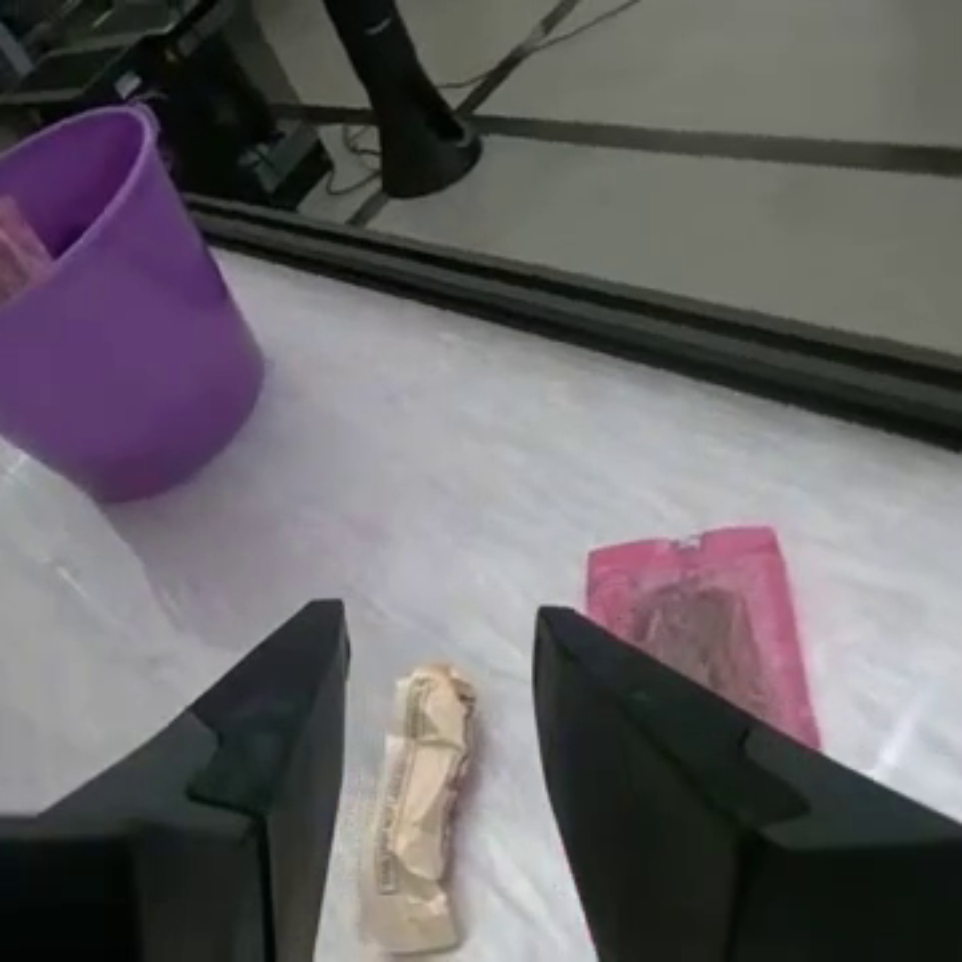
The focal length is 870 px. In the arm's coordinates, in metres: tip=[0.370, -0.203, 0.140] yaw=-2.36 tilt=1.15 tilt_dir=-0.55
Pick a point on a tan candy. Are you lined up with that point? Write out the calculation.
Tan candy: pixel (420, 800)
Going straight down, the gripper lands at: (692, 920)
Offset right in the image ≈ -0.061 m
Offset up in the image ≈ 0.034 m
Image right, in the arm's axes = (cos(yaw), sin(yaw)) = (cos(-2.36), sin(-2.36)) = (-0.710, -0.704)
Image up, in the arm's axes = (-sin(yaw), cos(yaw)) = (0.704, -0.710)
Move = offset right × image right + offset up × image up = -0.061 × (-0.710, -0.704) + 0.034 × (0.704, -0.710) = (0.067, 0.019) m
Goal = tip + move = (0.370, -0.203) + (0.067, 0.019) = (0.437, -0.184) m
Distance to move = √(0.067² + 0.019²) = 0.070 m
Lined up (within 0.02 m)? 0.070 ≥ 0.02, so no
